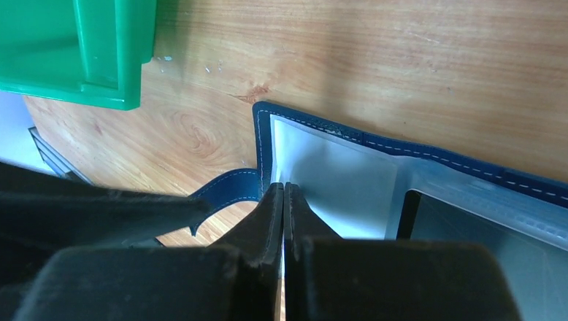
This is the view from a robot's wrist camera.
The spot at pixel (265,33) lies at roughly 130 mm from the camera.
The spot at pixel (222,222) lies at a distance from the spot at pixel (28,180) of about 131 mm.
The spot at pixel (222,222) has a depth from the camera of 228 mm.
